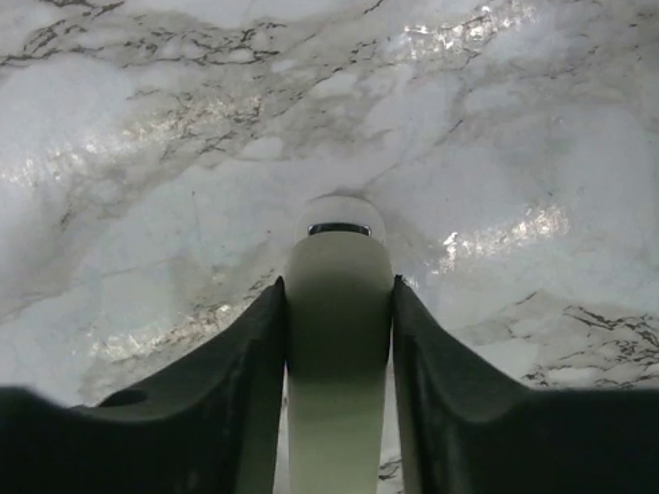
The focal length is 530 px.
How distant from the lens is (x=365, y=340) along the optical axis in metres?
0.138

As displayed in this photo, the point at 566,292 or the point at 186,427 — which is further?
the point at 566,292

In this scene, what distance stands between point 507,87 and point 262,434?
0.123 meters

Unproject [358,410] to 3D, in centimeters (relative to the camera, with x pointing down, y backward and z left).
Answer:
(4.5, -14.8, -0.8)

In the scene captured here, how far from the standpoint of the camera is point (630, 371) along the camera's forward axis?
0.637ft

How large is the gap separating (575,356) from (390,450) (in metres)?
0.080

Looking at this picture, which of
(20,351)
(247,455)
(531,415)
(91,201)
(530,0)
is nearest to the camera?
(531,415)

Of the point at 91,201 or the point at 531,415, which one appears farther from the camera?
the point at 91,201

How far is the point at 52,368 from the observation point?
199mm

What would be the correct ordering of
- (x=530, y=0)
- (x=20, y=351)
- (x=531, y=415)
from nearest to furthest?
(x=531, y=415), (x=530, y=0), (x=20, y=351)

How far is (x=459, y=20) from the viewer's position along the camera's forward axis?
154 millimetres

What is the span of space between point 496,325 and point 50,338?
0.529ft

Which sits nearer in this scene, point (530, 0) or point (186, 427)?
point (186, 427)

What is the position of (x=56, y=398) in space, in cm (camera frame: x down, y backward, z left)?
(5.6, -20.3, 10.2)

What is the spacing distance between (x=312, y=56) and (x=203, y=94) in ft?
0.117

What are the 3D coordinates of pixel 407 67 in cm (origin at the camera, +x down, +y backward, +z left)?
(-5.5, -16.0, -2.4)

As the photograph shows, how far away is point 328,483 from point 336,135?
0.107 metres

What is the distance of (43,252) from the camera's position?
0.603 ft

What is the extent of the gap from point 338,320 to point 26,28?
0.419 feet

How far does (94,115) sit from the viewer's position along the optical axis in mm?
167

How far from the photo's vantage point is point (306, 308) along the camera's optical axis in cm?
13.5

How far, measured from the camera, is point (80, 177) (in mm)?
174

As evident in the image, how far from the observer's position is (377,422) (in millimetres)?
151
